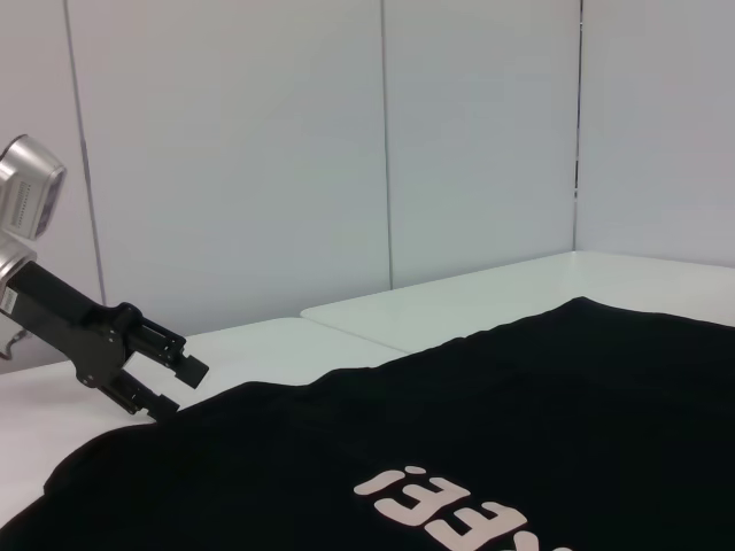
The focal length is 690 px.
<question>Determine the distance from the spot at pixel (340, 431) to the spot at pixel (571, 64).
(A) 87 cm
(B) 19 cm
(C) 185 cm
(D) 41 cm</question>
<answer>A</answer>
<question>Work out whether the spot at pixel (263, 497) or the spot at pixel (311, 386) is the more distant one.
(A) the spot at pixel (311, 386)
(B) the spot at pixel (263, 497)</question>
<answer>A</answer>
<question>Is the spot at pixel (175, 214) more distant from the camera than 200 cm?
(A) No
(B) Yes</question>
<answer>A</answer>
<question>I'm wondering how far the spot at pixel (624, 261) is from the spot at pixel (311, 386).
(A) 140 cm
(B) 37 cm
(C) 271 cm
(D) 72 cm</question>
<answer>D</answer>
